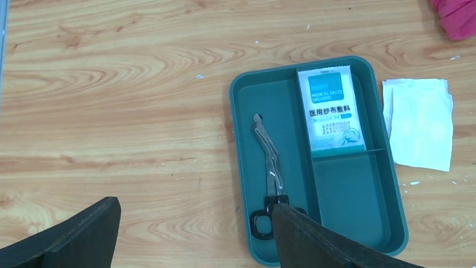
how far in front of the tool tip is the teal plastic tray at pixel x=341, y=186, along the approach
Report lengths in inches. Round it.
Still 5 inches.
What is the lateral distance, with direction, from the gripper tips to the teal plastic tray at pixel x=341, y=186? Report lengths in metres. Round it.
About 0.16 metres right.
